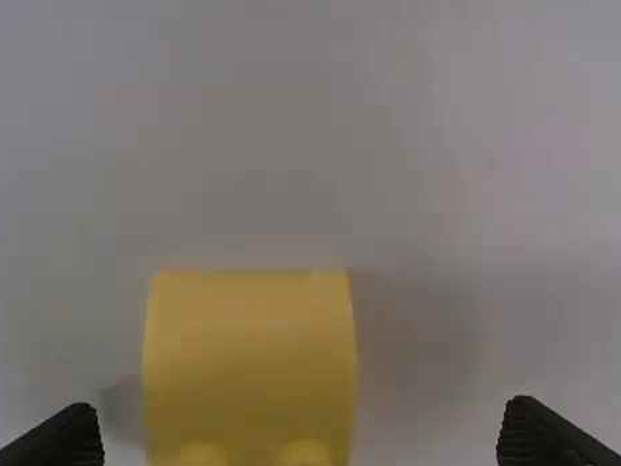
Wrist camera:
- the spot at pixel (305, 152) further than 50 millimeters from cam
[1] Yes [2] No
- 1
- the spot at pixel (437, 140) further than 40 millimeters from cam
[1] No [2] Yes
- 2
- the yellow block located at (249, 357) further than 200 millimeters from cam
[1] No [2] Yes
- 1
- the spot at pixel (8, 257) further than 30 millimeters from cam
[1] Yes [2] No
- 1
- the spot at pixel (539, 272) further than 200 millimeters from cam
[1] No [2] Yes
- 1
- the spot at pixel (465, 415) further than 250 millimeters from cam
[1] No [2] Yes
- 1
